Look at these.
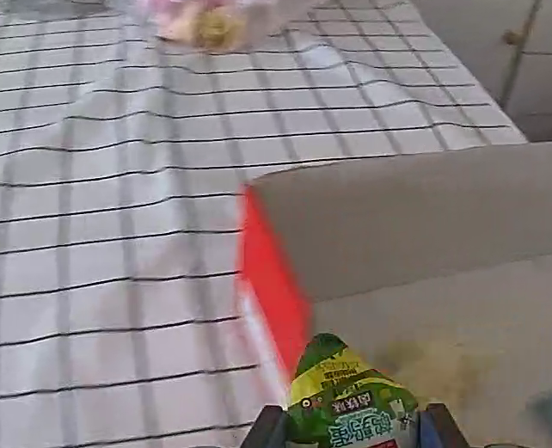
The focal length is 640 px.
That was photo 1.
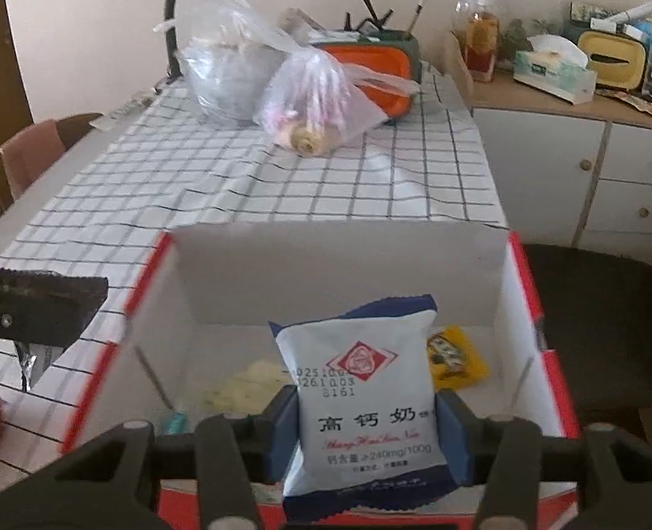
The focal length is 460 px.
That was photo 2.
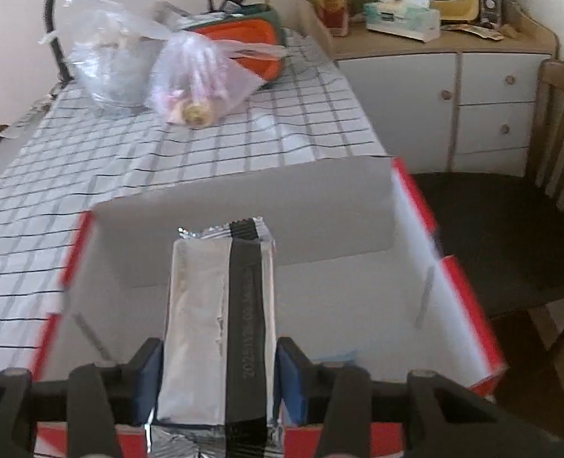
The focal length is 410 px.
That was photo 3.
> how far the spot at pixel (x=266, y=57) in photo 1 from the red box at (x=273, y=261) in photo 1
40.3 cm
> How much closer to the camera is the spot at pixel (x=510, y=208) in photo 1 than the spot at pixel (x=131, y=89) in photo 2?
74.2 cm
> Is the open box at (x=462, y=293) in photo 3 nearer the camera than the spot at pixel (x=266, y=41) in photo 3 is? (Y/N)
Y
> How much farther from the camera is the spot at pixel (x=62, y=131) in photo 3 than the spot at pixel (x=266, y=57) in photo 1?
11.8 cm
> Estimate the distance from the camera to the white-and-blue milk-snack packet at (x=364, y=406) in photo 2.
13.5 cm
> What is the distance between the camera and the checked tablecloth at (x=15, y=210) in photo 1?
46.1 cm
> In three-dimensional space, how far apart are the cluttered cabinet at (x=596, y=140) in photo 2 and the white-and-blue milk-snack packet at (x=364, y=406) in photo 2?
88.7 cm
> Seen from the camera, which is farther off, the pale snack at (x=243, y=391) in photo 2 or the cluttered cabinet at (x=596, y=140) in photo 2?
the cluttered cabinet
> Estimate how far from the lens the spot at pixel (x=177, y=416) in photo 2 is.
34.1 cm
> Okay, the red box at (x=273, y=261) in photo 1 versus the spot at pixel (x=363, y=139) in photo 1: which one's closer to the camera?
the red box at (x=273, y=261) in photo 1
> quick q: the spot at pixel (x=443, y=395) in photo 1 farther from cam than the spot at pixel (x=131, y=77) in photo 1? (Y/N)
N
